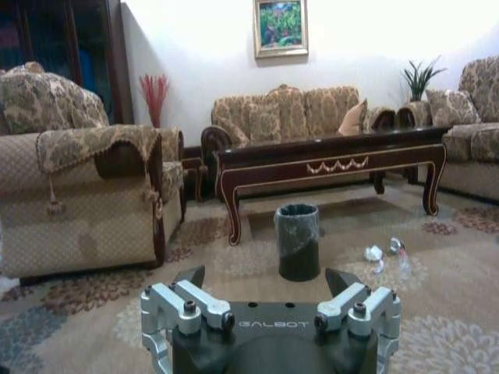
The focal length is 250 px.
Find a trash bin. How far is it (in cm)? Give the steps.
Pixel: (298, 241)
Edge pixels: (277, 244), (318, 240)
Size in the image = sqrt((318 - 277)**2 + (244 - 240)**2) = 41 px
Real size ~ 21.0 cm
Distance from the camera = focal length * real size / size in the image = 250 * 21.0 / 41 = 128.0 cm
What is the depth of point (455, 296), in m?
1.04
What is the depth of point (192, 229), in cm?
215.3
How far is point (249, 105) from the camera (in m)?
3.28
